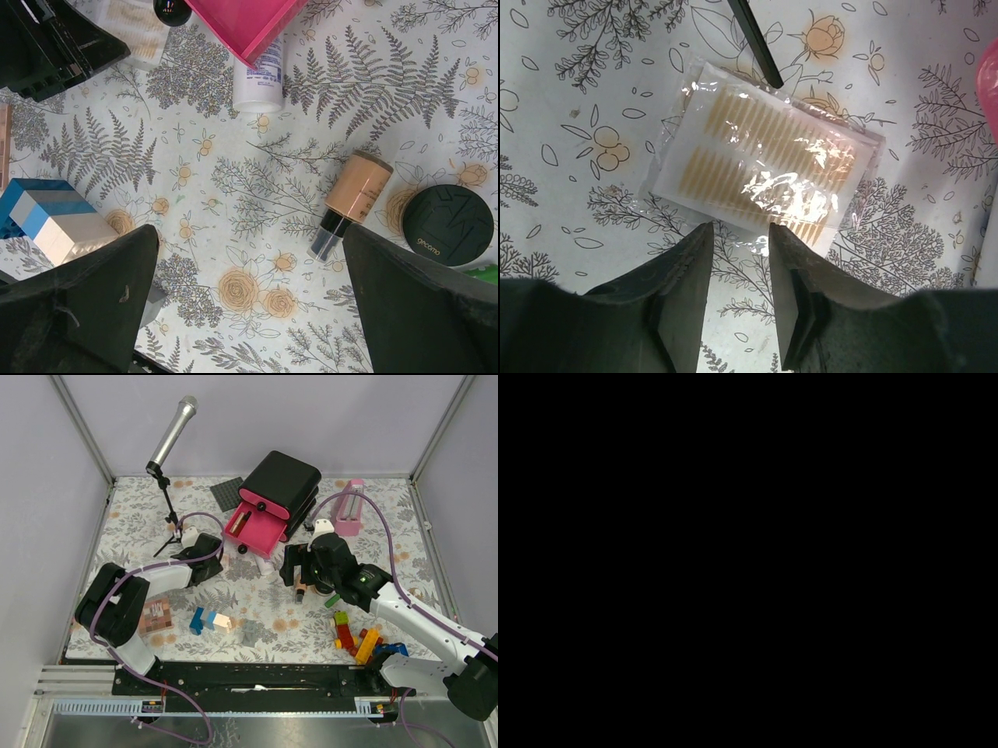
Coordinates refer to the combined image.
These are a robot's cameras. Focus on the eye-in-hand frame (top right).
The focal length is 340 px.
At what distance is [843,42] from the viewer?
15.4 cm

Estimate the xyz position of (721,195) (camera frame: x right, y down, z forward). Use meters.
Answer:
(-0.012, 0.004, 0.151)

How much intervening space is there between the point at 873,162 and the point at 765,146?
5.9 centimetres

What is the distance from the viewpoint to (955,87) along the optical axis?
0.176 metres

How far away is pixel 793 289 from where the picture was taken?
3.41 inches

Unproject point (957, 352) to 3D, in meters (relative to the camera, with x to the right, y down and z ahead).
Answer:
(0.019, 0.015, 0.030)

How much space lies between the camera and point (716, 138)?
14.5 centimetres

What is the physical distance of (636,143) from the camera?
13.7cm

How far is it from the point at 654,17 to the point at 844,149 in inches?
4.02

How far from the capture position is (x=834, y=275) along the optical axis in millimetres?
88

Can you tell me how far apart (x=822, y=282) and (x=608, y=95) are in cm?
10.7

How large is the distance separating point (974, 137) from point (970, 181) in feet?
0.082

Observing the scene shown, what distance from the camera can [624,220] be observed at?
0.463 feet

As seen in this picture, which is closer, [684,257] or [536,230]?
[684,257]

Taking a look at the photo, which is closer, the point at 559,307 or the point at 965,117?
the point at 559,307

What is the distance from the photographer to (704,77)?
0.139m

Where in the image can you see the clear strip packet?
(764, 159)

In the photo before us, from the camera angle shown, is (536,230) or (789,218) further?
(789,218)
